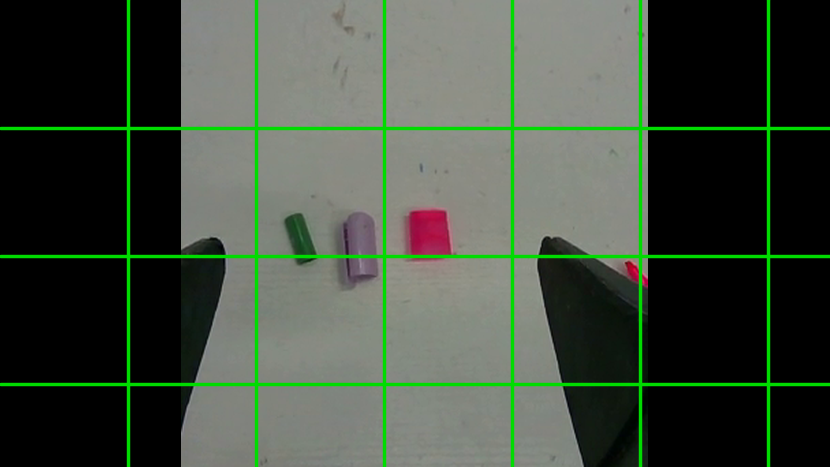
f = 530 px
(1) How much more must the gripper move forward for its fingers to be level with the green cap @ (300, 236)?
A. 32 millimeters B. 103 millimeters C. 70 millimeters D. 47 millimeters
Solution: B.
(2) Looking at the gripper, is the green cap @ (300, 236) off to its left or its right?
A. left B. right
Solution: A.
